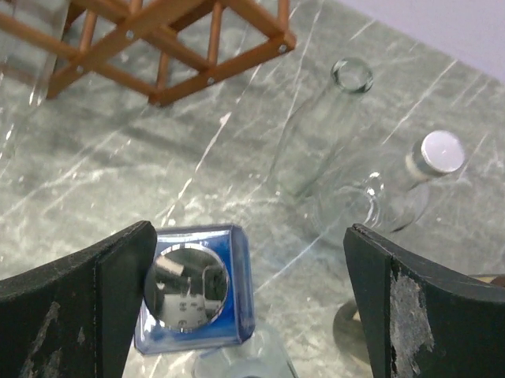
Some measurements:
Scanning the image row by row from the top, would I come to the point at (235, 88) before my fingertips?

Yep.

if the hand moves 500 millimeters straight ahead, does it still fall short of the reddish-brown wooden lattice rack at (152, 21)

Nope.

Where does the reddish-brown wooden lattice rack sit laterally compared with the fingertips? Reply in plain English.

99 millimeters left or so.

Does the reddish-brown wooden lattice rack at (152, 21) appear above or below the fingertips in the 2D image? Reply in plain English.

In the 2D image, the reddish-brown wooden lattice rack at (152, 21) is above the fingertips.

